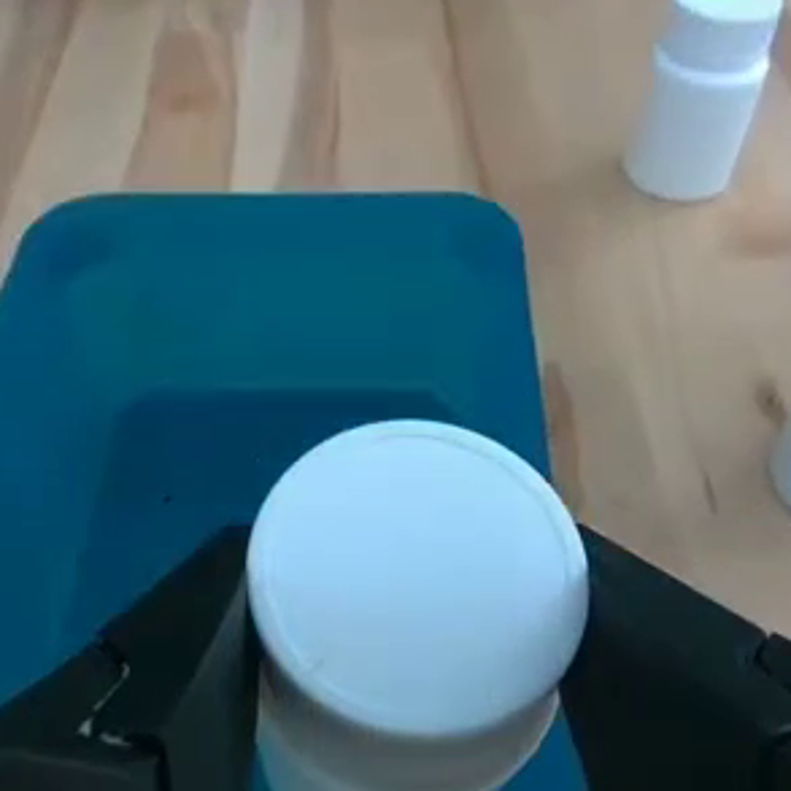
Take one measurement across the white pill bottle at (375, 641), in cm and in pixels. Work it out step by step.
True size ≈ 3.1 cm
Endpoints: (260, 641), (579, 641)
Apparent size = 579 - 260 = 319 px
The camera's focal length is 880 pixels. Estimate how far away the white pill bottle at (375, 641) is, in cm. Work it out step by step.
Distance = focal length × true size / apparent size = 880 × 3.1 / 319 = 8.6 cm
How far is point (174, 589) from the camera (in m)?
0.086
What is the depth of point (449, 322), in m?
0.251
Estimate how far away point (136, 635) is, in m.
0.075
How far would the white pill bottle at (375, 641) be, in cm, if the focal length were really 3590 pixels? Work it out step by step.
Distance = focal length × true size / apparent size = 3590 × 3.1 / 319 = 34.9 cm
